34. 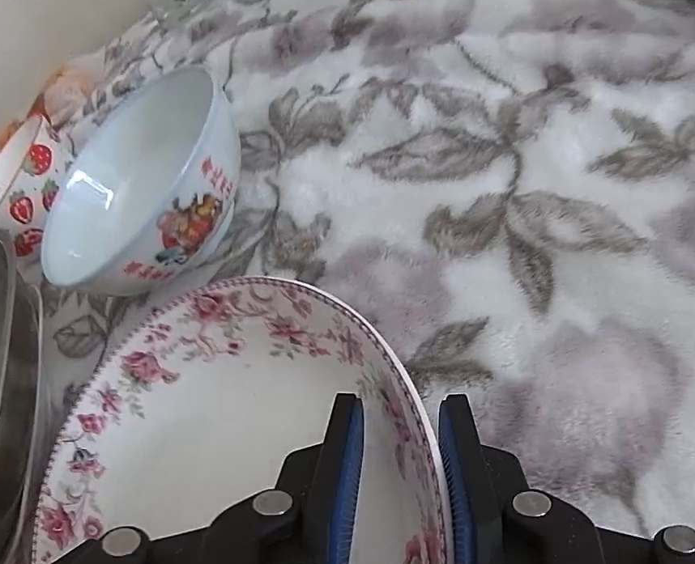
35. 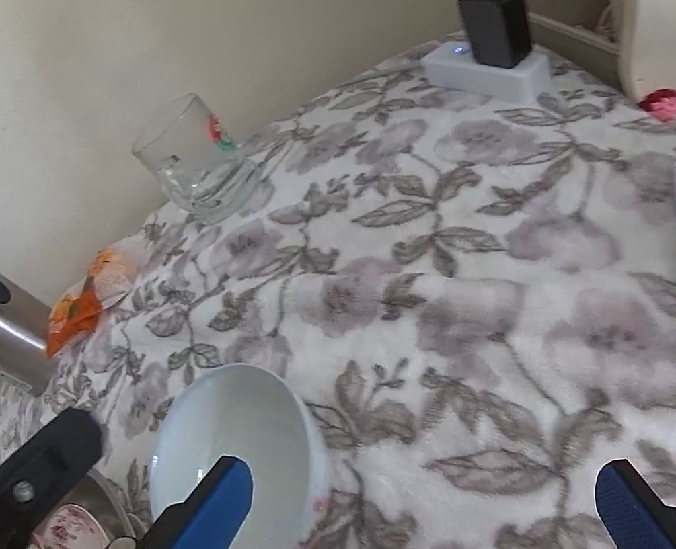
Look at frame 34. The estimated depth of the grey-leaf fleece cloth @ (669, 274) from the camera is 121 mm.
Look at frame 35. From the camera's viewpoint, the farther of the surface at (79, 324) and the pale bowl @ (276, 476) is the surface at (79, 324).
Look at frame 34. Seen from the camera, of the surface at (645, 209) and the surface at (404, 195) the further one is the surface at (404, 195).
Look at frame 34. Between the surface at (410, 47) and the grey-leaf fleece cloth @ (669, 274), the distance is 159 mm.
